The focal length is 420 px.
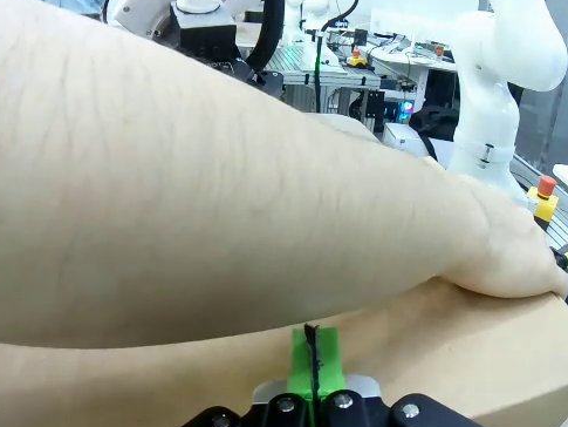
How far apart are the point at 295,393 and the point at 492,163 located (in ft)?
2.132

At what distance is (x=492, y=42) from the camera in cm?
59.6

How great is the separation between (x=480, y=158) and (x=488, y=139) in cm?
3.7

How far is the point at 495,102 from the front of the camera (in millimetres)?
627

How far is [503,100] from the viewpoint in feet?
2.046

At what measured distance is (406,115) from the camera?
83.83 inches

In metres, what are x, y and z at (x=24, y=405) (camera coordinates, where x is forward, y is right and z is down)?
(0.147, -0.113, 0.082)

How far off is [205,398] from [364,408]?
0.073 meters

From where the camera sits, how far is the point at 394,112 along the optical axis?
7.018 ft

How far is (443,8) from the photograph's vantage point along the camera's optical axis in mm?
2453

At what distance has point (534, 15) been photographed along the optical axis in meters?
0.529

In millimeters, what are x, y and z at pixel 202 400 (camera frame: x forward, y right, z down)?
(149, -31, 71)

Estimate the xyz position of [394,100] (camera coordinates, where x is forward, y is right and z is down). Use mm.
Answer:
(2104, 569, -589)

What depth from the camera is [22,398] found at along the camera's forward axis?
0.482 feet

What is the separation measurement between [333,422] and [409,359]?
107mm

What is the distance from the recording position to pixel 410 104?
211.4 centimetres

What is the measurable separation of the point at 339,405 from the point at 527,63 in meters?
0.645
